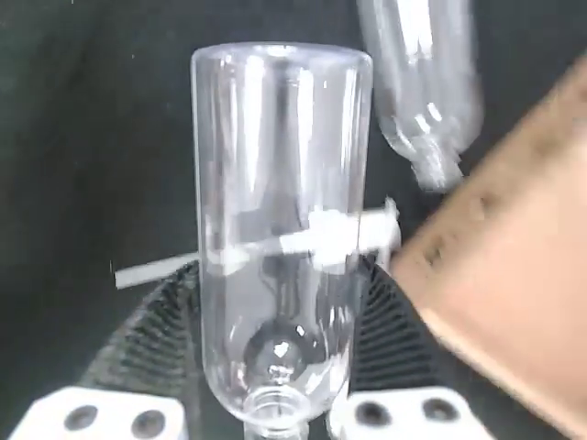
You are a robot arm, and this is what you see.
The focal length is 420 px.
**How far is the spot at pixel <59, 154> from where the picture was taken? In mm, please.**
~210 mm

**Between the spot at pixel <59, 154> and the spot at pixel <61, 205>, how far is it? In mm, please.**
~27 mm

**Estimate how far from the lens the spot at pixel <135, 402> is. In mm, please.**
~77 mm

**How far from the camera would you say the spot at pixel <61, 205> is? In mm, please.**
~217 mm

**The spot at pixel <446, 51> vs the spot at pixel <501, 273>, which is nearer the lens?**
the spot at pixel <446, 51>

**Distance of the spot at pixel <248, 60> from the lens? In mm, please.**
~93 mm

